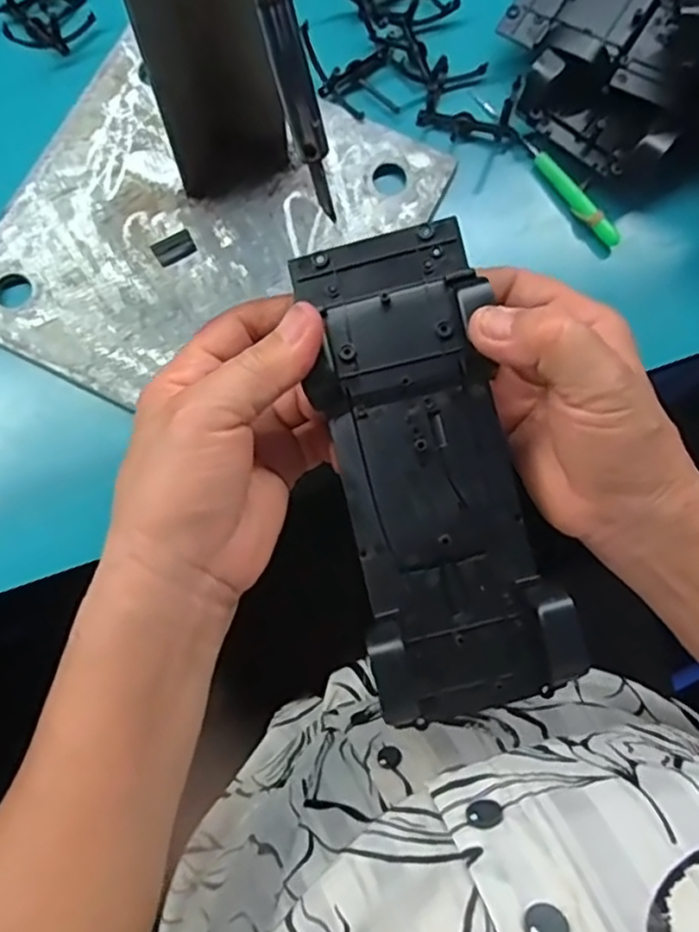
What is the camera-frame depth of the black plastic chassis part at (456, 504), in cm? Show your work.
Edge pixels: (371, 237), (494, 706)
Real span across the line of sight ≈ 19.3 cm
Span in the image = √((494 - 371)² + (706 - 237)²) = 485 px
Focal length ≈ 690 px
Distance = focal length × real span / span in the image = 690 × 19.3 / 485 = 27.5 cm
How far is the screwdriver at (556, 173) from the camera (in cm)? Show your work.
Edge pixels: (478, 97), (615, 246)
Real span across the line of sight ≈ 10.8 cm
Span in the image = √((615 - 478)² + (246 - 97)²) = 202 px
Distance = focal length × real span / span in the image = 690 × 10.8 / 202 = 36.9 cm
